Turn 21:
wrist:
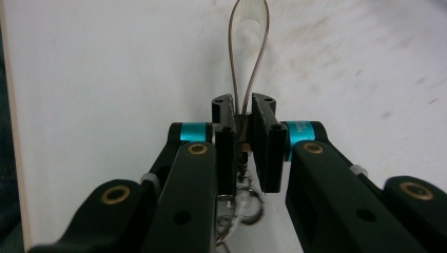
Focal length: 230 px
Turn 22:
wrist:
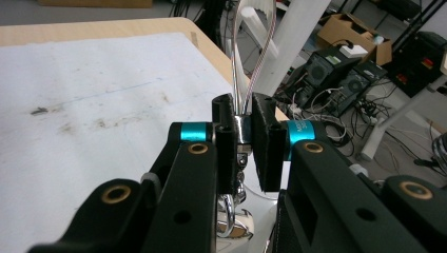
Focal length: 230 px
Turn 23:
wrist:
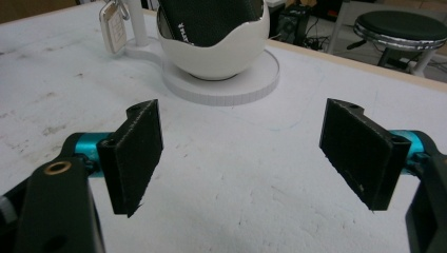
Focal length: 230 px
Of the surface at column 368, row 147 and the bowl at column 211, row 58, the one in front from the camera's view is the surface at column 368, row 147.
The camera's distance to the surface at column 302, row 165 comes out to 21.1 centimetres.
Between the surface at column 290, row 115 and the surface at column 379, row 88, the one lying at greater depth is the surface at column 379, row 88.
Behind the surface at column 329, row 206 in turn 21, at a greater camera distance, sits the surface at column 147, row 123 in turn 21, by 7.4 centimetres.
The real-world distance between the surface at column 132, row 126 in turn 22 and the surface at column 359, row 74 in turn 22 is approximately 149.1 centimetres.
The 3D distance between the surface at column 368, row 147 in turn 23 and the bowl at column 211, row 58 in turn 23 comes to 19.2 centimetres.
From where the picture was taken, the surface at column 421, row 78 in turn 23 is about 37.6 centimetres away.
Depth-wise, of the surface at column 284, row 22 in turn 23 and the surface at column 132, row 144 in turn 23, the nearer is the surface at column 132, row 144 in turn 23.
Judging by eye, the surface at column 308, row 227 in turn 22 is 6.7 centimetres from the camera.
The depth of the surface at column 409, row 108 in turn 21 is 13.3 centimetres.
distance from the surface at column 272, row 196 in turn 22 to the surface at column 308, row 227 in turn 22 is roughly 22.4 centimetres
